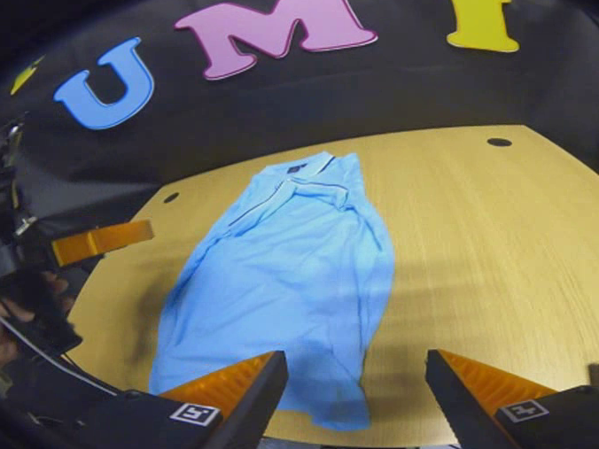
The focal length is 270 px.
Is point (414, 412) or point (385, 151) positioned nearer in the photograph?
point (414, 412)

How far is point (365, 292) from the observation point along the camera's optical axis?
0.929 feet

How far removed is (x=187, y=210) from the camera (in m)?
0.655

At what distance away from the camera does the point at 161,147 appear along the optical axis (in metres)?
0.715

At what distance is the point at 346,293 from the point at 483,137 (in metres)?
0.546

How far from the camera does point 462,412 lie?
6.7cm

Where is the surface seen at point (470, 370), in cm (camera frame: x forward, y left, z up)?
(8.8, -7.8, -7.7)

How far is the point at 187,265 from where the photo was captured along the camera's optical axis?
44.5 centimetres

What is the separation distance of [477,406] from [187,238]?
0.570 metres

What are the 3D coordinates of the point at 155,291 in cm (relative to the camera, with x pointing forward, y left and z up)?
(43.4, 28.2, -12.8)

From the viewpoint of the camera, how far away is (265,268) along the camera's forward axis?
1.215 feet

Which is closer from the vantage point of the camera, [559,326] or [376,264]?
[559,326]

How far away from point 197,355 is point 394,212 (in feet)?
1.175

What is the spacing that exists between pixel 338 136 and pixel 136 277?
2.100ft

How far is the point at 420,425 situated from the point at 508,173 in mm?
470

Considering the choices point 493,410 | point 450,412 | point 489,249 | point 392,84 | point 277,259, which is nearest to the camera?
point 493,410

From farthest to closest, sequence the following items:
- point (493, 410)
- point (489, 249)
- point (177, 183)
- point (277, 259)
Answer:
point (177, 183), point (277, 259), point (489, 249), point (493, 410)

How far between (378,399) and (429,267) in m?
0.177

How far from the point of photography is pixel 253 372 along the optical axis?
11.5cm

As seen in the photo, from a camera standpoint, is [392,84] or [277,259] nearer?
[277,259]

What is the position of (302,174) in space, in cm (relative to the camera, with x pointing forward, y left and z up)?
(57.8, -0.4, 12.5)

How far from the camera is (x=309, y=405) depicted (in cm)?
19.7

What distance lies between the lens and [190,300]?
14.47 inches
